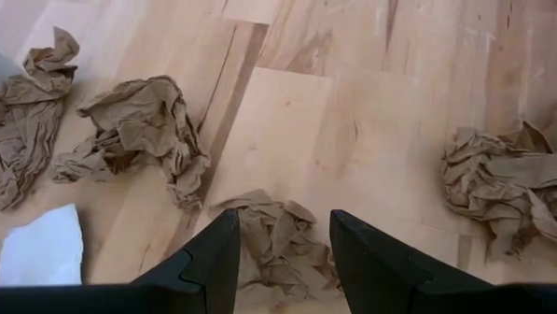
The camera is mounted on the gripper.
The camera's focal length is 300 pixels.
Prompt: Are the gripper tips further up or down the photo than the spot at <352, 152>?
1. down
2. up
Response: 1

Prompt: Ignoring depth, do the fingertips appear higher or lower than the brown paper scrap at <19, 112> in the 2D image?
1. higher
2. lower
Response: 2

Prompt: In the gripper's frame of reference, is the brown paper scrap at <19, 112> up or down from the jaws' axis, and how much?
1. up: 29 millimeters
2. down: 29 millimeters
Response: 1

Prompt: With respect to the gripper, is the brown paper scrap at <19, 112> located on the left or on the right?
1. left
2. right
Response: 1

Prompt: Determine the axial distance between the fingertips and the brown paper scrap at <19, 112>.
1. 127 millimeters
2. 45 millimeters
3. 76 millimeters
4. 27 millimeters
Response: 3

